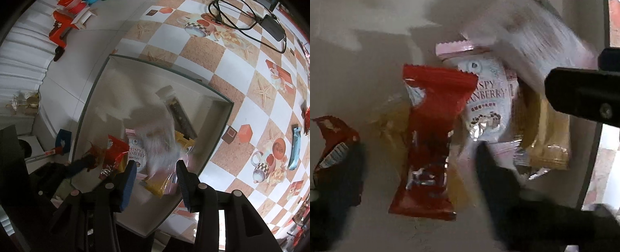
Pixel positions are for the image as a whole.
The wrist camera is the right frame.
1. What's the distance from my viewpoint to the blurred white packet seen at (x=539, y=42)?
It's about 150 mm away.
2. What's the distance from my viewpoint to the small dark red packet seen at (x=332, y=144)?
It's about 129 mm away.
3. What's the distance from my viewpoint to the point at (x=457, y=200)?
It's about 166 mm away.
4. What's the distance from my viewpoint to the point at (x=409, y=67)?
It's about 129 mm away.
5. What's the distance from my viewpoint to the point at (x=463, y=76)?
It's about 133 mm away.
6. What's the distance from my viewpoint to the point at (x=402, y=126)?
It's about 148 mm away.
